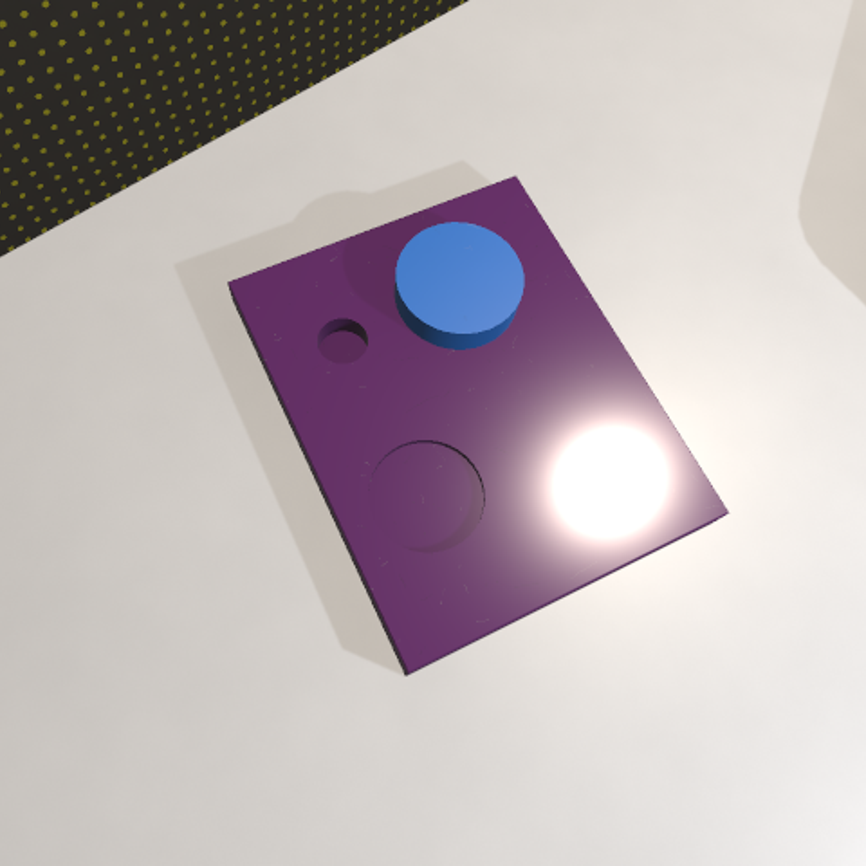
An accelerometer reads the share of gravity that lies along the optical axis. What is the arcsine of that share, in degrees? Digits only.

69

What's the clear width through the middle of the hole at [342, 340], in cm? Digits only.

1.9

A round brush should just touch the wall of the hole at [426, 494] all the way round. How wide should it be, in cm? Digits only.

4.2

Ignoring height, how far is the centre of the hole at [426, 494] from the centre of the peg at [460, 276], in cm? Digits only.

8.3

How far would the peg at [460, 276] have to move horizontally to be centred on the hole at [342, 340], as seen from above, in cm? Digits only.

4.9

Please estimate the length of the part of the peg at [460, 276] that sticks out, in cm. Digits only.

1.3

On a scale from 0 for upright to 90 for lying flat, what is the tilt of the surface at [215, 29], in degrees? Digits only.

0

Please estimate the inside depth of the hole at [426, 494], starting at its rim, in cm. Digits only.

0.3

